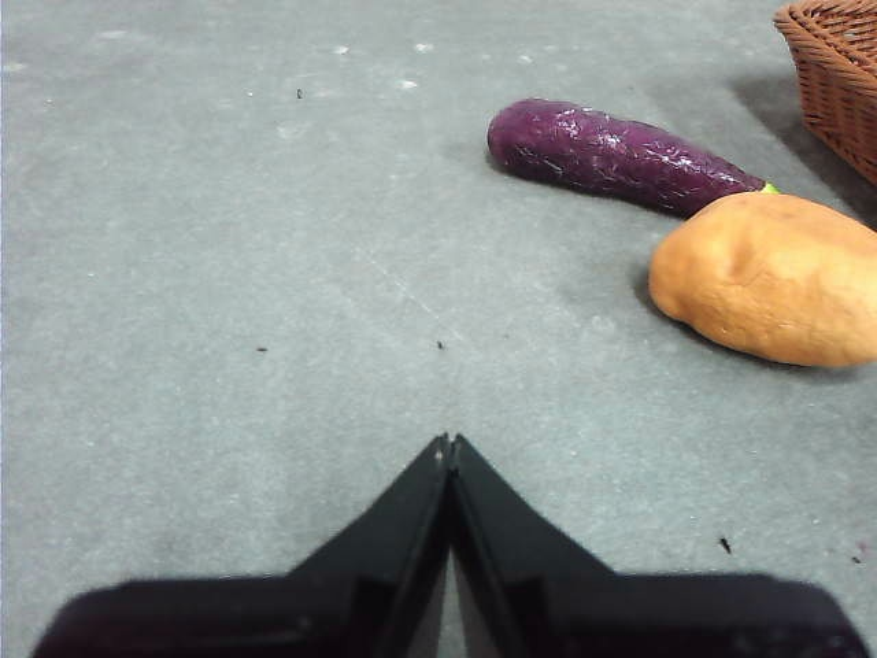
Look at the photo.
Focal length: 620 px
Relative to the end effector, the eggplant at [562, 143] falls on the right.
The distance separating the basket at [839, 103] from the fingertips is thirty-five centimetres.
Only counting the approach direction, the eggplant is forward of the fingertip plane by twenty-three centimetres.
